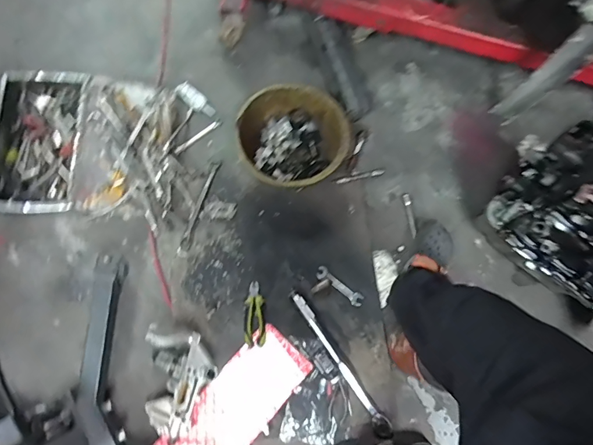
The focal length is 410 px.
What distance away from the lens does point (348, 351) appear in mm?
1164

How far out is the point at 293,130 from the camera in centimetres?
128.2

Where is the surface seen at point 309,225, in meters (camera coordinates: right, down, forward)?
(0.040, 0.008, 1.249)

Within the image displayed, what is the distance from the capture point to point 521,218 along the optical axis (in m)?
1.042

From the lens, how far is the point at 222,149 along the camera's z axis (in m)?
1.307

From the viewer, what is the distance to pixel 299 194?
125.7 centimetres

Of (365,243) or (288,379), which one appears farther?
(365,243)

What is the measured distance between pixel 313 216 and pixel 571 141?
67.7 centimetres

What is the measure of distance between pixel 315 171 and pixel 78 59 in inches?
36.92

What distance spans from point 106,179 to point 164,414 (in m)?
0.653

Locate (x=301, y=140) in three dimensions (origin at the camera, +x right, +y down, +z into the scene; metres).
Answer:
(0.016, -0.258, 1.294)

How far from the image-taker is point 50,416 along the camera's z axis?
3.248 feet

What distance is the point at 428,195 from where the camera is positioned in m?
1.284

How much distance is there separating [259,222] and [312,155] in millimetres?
266

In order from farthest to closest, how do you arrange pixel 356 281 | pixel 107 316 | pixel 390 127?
pixel 390 127
pixel 356 281
pixel 107 316

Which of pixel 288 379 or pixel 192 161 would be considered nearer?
pixel 288 379

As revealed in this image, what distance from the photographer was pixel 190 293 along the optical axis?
46.10 inches

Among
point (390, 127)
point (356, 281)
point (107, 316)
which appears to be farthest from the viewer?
point (390, 127)

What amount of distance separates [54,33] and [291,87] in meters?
0.871

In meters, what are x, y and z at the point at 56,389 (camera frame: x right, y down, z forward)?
(-0.656, 0.455, 1.107)

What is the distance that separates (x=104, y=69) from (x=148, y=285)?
0.821 metres

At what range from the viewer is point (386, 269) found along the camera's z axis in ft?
4.050
